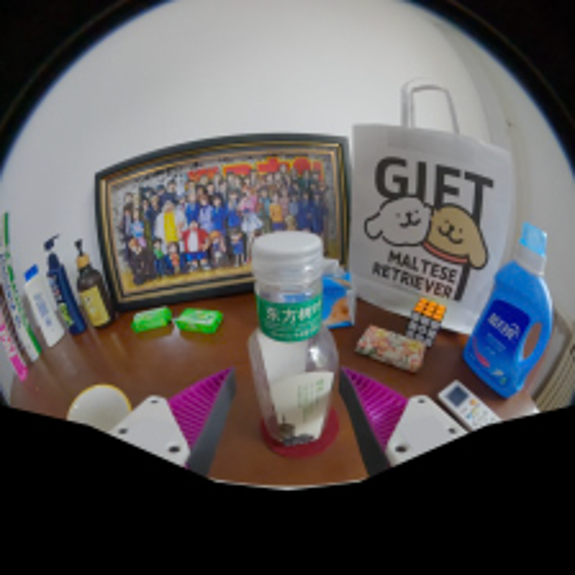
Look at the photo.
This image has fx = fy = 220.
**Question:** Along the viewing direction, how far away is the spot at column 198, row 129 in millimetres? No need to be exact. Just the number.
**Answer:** 395

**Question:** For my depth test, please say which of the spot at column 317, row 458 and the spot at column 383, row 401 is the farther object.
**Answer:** spot at column 317, row 458

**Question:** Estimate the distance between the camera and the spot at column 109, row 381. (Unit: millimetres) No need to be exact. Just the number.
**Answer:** 246

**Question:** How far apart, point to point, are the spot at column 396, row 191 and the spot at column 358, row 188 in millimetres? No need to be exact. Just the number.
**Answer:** 75

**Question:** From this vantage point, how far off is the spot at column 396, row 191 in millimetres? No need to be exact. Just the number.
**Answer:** 318

